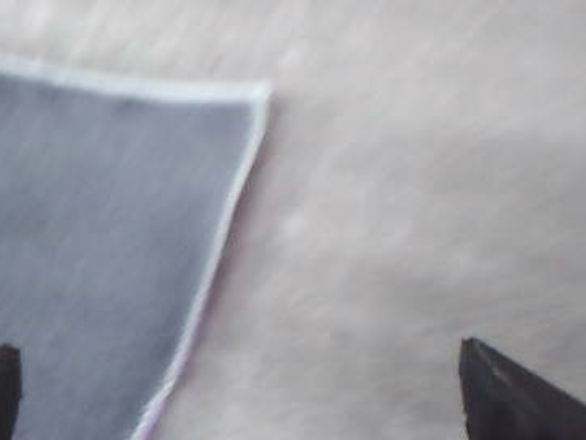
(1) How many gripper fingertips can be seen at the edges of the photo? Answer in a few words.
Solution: Two fingertips
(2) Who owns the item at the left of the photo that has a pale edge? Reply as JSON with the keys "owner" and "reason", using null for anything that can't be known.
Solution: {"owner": null, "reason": "The photo doesn't show who owns it."}
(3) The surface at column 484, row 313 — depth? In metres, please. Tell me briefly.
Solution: 0.282 metres.
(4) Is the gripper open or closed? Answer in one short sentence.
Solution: The gripper is open, with a wide gap between its two dark fingertips.
